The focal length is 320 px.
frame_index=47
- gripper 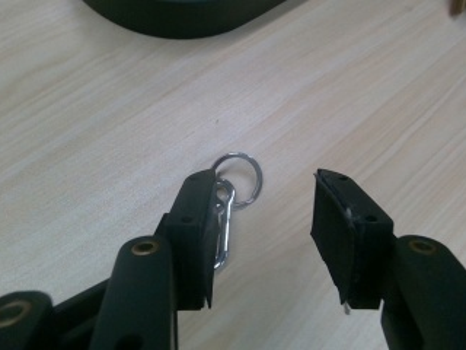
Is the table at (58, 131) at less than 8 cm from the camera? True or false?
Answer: false
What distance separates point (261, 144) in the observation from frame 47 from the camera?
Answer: 18.2 cm
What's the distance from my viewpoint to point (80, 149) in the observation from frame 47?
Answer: 16.6 cm
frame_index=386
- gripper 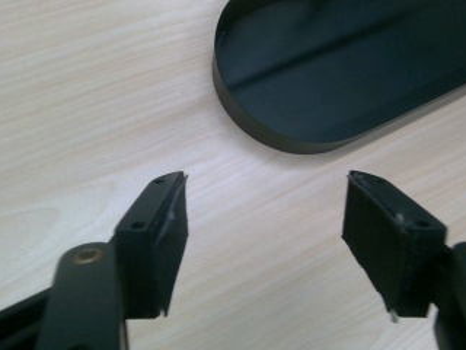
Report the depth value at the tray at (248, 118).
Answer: 23.5 cm
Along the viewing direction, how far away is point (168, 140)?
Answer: 24.6 cm
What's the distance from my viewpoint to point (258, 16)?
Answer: 28.5 cm
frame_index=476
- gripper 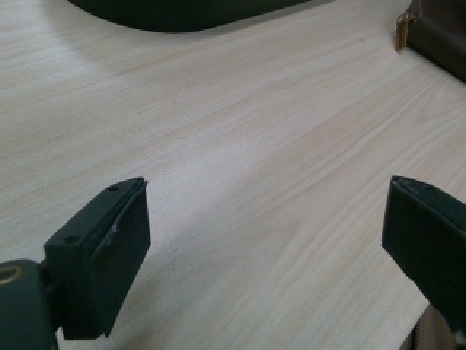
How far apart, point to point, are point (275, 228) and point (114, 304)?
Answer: 9.2 cm
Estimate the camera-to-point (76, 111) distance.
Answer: 15.4 cm
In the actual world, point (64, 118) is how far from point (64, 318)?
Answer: 11.1 cm
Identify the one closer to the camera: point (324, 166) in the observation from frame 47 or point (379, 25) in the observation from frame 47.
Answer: point (324, 166) in the observation from frame 47
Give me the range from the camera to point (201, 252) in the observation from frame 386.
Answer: 22.8 cm
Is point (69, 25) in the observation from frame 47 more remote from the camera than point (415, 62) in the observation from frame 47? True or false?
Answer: false
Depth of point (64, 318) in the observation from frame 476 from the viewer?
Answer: 6.7 cm
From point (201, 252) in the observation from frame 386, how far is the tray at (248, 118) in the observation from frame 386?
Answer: 10.4 cm
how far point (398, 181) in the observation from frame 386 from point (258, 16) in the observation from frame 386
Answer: 18.9 cm
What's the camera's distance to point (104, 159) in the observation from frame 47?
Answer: 16.6 cm
